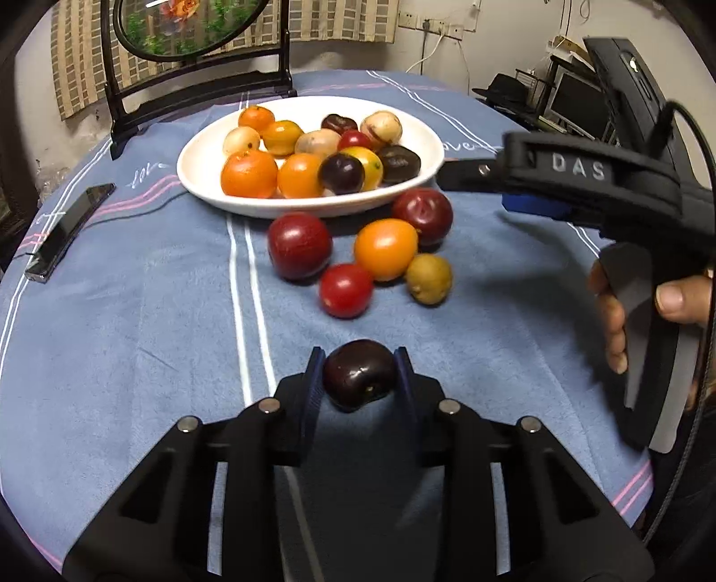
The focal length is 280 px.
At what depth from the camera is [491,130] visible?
35.3 cm

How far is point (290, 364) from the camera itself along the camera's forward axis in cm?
12.9

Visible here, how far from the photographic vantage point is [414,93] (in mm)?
427

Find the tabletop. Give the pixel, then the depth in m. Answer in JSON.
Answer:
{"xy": [134, 314], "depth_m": 0.132}

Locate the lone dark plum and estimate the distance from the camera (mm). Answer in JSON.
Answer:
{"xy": [358, 372], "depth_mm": 102}

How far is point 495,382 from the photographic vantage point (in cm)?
12.6

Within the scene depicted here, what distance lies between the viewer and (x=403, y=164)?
0.20 m

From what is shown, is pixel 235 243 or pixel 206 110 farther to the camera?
pixel 206 110

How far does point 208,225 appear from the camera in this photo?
0.18 meters

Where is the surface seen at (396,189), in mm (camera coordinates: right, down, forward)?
(25, -61, 170)

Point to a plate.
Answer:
[193, 175]

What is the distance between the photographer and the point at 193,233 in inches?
7.04

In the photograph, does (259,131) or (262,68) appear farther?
(262,68)

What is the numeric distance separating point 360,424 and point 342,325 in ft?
0.17

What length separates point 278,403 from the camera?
0.08 meters

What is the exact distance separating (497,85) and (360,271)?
4.397 feet

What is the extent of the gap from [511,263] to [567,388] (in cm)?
9.9

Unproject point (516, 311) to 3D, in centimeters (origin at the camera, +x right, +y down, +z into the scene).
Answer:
(10.1, 1.8, 15.4)

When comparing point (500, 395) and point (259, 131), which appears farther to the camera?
point (259, 131)

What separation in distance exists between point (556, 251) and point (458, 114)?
314 mm
